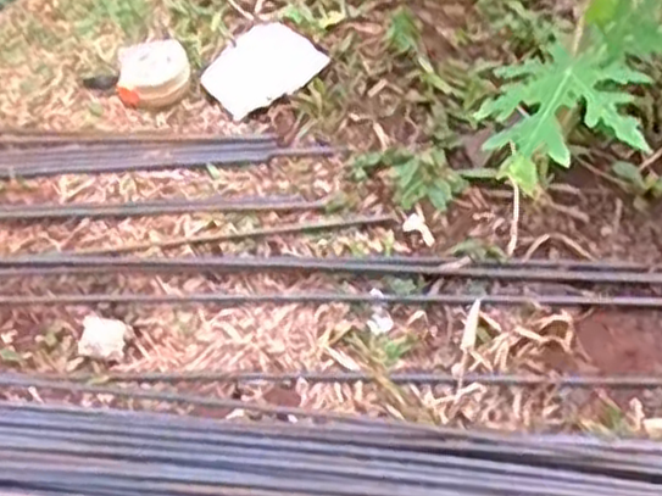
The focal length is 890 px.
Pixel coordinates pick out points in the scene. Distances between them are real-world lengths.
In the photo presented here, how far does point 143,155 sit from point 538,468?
516 mm

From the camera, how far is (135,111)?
980mm

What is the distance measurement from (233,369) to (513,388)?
0.817 feet

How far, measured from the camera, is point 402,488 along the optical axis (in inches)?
26.65

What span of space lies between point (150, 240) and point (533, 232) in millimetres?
371

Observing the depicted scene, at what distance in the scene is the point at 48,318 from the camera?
829 mm

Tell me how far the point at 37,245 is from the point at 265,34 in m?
0.365

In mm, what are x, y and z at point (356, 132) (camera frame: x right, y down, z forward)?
(25, -120, 942)

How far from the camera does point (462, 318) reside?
82.4 cm

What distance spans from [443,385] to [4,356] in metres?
0.406

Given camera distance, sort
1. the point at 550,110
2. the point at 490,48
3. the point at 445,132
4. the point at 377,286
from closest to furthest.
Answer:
the point at 550,110 → the point at 377,286 → the point at 445,132 → the point at 490,48

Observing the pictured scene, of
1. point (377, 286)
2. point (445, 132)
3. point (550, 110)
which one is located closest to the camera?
point (550, 110)

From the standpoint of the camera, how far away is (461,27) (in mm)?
1068

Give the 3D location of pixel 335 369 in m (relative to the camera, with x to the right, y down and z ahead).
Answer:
(0.004, 0.110, 0.801)

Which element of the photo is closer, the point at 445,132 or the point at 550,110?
the point at 550,110

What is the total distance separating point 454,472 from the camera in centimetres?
69.5

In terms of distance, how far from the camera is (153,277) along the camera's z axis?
837mm

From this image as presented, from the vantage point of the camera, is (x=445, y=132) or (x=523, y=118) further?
(x=445, y=132)

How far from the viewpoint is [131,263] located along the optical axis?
0.852 m

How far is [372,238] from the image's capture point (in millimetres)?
865

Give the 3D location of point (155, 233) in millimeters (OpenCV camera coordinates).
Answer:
(-175, -14, 877)

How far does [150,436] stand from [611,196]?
0.497 metres

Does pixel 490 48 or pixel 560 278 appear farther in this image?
pixel 490 48
